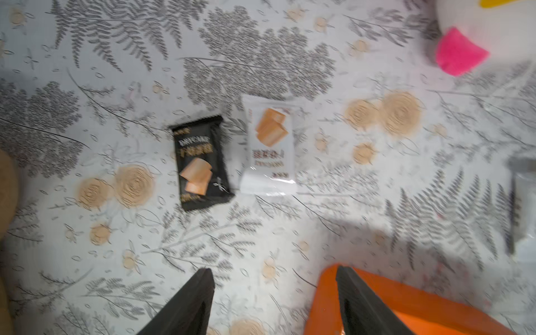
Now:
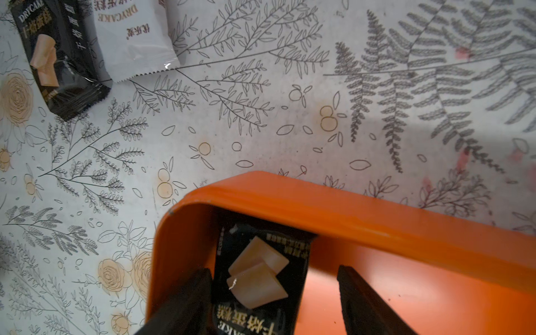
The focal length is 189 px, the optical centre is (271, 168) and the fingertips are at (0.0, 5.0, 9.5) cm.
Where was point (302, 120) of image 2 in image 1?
[366, 236]
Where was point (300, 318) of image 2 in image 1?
out of view
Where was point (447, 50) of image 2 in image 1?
[433, 213]
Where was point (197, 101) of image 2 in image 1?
[302, 215]
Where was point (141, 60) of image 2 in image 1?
[273, 188]
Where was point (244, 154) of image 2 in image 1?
[330, 252]
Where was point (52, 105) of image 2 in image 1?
[189, 204]
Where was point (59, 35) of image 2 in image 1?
[215, 163]
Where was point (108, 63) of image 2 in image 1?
[244, 183]
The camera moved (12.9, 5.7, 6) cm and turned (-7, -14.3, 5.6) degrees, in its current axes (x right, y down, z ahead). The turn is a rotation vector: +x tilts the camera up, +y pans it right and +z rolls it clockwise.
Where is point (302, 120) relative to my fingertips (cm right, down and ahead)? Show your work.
Match in image 1: (366, 236)
Lens distortion: small
Corrected for the turn = (366, 236) rotated by (7, 14.3, -5.6) degrees = (436, 207)
Parallax in x = 436 - 302 = 134 px
Pixels from centre = 436 - 271 = 165 px
Depth = (focal length * move right - pixels from centre * move ahead) / parallax = (189 * 12.9 - 165 * 6) / 134 = (2438.1 - 990) / 134 = 1448.1 / 134 = 10.8 cm
Right of the camera ≈ 1.8 cm
Down from the camera ≈ -2.5 cm
From the fingertips = (right, down, depth) - fingertips = (1.8, -2.5, 10.8) - (0.0, 5.0, 9.5) = (1.8, -7.5, 1.3) cm
Between the fingers? no
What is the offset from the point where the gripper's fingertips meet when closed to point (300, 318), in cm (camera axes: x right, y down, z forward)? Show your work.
Match in image 1: out of view, so can't triangulate
Estimated depth ≈ 11.6 cm
Right of the camera ≈ 1.8 cm
Down from the camera ≈ 8.6 cm
From the fingertips = (right, down, depth) - fingertips = (1.8, 8.6, 11.6) - (0.0, 5.0, 9.5) = (1.8, 3.6, 2.1) cm
Between the fingers? no
